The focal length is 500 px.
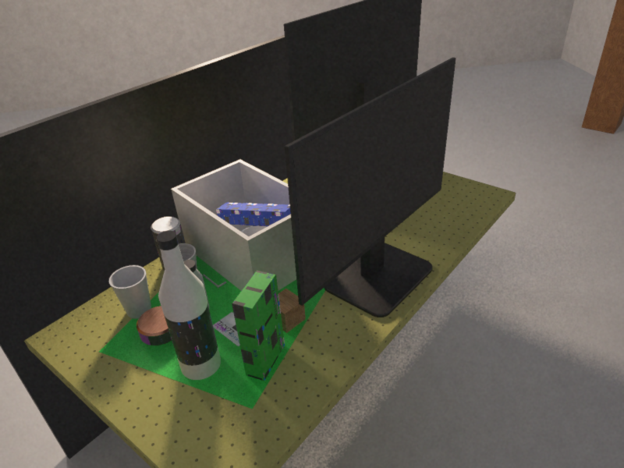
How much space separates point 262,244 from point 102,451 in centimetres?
101.2

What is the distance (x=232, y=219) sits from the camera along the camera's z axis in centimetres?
116.4

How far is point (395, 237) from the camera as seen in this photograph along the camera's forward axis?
125.8 cm

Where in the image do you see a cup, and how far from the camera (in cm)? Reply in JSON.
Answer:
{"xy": [134, 294], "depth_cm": 102.2}

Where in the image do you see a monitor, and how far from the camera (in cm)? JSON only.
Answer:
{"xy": [368, 193], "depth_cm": 95.7}

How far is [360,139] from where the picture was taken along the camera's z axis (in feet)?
2.857

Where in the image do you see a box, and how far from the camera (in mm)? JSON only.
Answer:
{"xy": [259, 324], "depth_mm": 848}

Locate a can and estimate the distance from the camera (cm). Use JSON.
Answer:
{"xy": [153, 327], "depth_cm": 99.2}

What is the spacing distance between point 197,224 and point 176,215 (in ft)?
1.436

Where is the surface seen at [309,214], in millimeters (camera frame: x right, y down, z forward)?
(-5, -33, 830)

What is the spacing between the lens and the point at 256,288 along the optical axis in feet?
2.791

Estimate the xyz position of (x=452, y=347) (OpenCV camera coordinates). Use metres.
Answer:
(0.514, 0.415, 1.825)

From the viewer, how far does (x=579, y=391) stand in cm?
164.6

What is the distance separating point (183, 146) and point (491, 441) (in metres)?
1.286

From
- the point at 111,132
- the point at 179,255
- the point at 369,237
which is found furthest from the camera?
the point at 111,132

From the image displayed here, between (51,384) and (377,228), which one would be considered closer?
(377,228)

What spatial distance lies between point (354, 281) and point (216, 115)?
0.747 meters

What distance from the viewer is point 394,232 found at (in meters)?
1.274

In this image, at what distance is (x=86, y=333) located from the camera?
3.410ft

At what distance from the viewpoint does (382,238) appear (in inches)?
42.16

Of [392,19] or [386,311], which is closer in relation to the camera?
[386,311]
